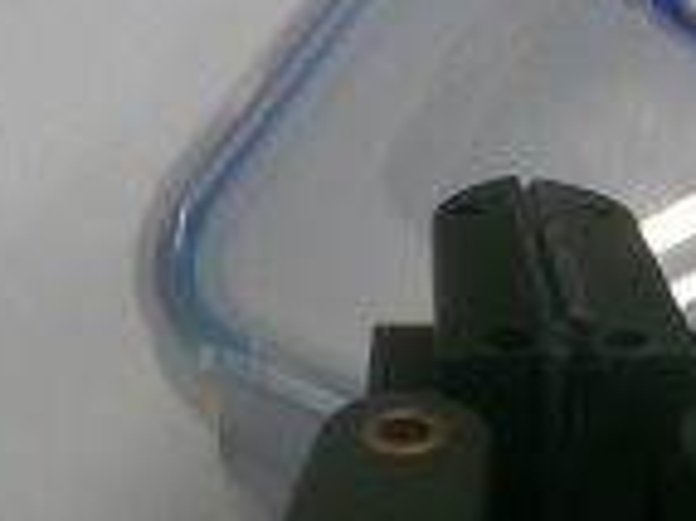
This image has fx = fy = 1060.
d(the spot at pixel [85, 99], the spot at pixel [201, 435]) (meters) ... 0.082
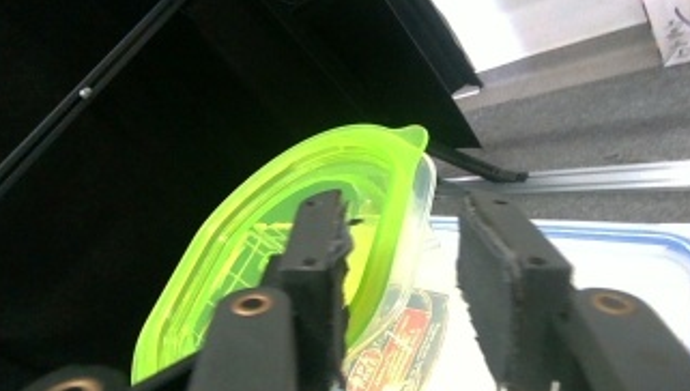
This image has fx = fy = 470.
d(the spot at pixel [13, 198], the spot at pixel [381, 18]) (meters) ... 0.931
